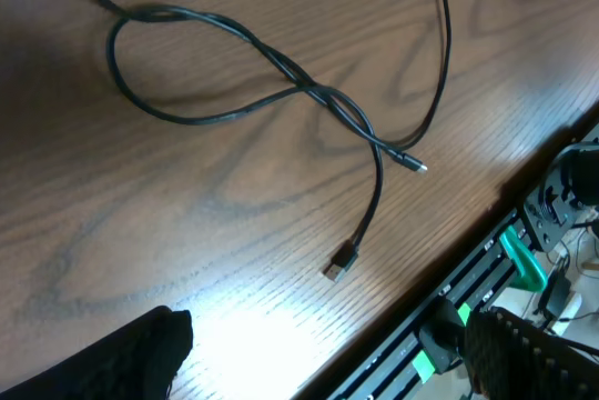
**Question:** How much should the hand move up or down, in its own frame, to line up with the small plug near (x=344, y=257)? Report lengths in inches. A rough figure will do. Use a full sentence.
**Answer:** In the gripper's own frame, the vertical correction needed to align with the small plug near (x=344, y=257) is 4 inches down.

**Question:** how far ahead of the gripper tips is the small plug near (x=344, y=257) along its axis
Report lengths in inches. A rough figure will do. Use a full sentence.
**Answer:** In the gripper's forward direction, the gap from the tips to the small plug near (x=344, y=257) measures 7 inches.

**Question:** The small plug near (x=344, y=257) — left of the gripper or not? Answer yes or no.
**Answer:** No.

